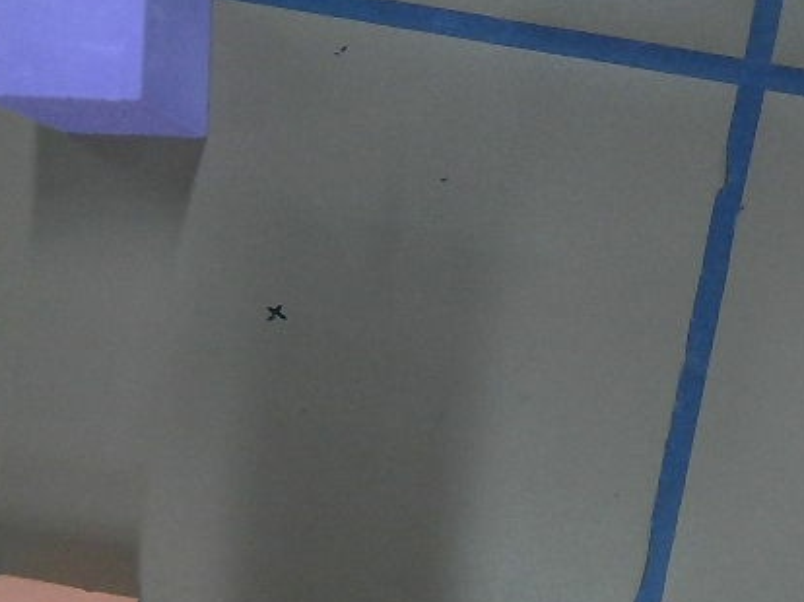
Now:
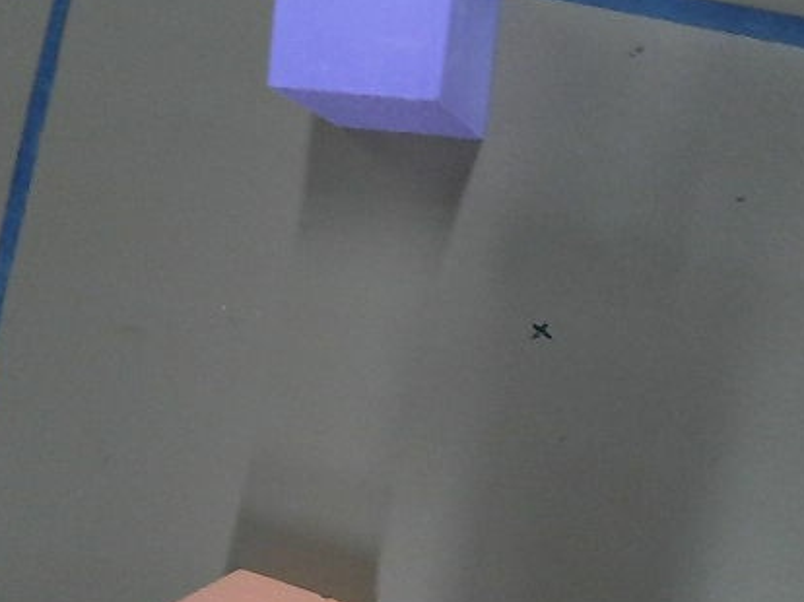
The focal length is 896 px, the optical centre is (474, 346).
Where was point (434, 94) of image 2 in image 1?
[137, 95]
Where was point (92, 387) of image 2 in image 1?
out of view
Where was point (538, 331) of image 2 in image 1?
[273, 313]
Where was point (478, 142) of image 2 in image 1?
[202, 140]
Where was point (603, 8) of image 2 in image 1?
[306, 12]
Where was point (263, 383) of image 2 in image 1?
[7, 388]
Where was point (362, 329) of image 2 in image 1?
[103, 326]
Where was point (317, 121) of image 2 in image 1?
[41, 127]
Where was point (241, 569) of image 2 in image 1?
[0, 574]
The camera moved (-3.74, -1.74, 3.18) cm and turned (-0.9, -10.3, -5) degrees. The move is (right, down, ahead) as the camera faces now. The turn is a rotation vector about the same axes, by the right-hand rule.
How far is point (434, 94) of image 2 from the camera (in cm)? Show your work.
Same point in image 1: (137, 95)
Lens distortion: small
Corrected for the turn = (137, 95) rotated by (0.9, 10.3, 5) degrees = (332, 71)
Shift in x = 332 - 434 = -102 px
Pixels from centre = 332 - 474 = -142 px
Depth = (focal length * move right - pixels from centre * move ahead) / shift = (896 * (-3.74) - (-142) * 3.18) / (-102) = (-3351.04 - (-451.56)) / (-102) = -2899.48 / (-102) = 28.4 cm
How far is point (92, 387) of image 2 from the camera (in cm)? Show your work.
Same point in image 1: out of view, so can't triangulate
Depth by eye ~ 38.0 cm
